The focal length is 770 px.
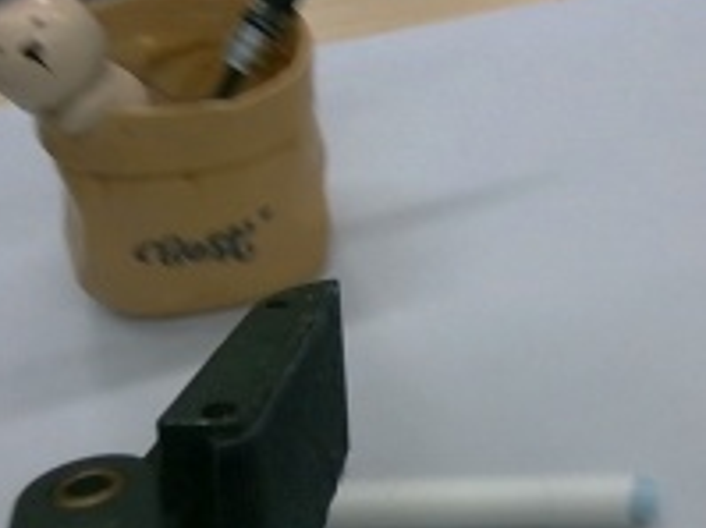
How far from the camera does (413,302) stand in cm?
25.1

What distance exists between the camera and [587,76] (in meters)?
0.340

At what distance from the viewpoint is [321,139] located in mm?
237

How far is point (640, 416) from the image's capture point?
8.32 inches

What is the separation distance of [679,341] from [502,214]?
0.081 m

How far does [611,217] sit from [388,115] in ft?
0.352

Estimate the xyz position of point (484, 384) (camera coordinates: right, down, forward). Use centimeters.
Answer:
(3.9, 3.6, 22.5)

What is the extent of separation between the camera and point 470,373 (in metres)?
0.228

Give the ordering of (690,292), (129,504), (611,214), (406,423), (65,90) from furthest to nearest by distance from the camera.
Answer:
(611,214) → (690,292) → (406,423) → (65,90) → (129,504)

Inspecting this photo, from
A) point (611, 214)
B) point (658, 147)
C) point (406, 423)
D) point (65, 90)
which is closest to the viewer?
point (65, 90)

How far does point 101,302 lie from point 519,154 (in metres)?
0.162

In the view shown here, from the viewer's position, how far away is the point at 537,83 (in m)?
0.339

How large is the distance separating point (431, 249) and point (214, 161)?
0.286ft

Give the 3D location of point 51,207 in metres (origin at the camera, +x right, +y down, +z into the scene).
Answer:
(-0.106, -0.020, 0.300)

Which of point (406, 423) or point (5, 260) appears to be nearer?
point (406, 423)

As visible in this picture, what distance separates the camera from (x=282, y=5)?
0.739ft

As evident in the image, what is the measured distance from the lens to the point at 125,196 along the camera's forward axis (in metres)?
0.216

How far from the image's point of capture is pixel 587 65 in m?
0.346

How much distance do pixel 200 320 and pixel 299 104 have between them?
0.259 ft

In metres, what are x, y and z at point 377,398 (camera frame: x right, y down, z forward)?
(0.008, 0.039, 0.225)

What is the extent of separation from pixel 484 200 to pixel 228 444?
0.747 ft

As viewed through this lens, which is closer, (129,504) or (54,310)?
(129,504)

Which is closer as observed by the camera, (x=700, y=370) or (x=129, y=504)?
(x=129, y=504)
